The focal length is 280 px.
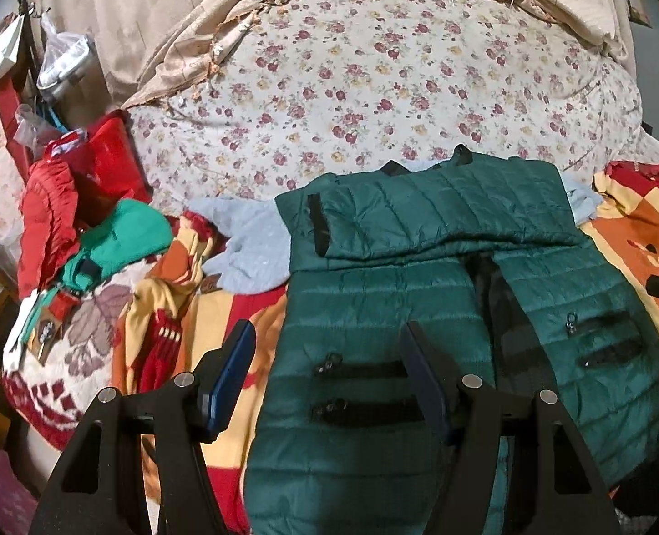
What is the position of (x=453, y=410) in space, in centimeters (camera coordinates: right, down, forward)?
(3.5, 4.0, 6.6)

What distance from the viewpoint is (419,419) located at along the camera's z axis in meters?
0.189

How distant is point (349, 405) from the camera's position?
0.212 meters

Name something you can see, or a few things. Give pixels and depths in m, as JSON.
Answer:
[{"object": "pale blue garment", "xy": [253, 248], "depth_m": 0.471}, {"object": "black pocket zips", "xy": [367, 371], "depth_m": 0.234}, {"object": "dark green quilted puffer jacket", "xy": [376, 307], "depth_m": 0.285}, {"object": "floral bedsheet", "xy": [376, 89], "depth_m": 0.467}]

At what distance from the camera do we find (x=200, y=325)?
1.207 feet

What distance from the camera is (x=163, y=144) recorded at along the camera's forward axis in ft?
1.823

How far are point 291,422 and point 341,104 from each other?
0.536m

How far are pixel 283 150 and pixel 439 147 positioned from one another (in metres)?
0.311

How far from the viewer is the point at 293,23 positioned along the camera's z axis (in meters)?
0.428

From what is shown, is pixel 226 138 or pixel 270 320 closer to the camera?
pixel 270 320

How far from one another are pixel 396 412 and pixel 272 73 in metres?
0.621

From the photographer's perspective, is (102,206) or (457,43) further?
(102,206)

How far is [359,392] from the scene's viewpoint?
220mm

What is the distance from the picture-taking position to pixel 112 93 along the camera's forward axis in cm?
59.3

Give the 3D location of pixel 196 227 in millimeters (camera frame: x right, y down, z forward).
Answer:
(-249, -73, 482)

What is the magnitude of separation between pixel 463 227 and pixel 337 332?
0.186 meters

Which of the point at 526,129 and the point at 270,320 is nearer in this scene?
the point at 270,320

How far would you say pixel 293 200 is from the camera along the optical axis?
408mm
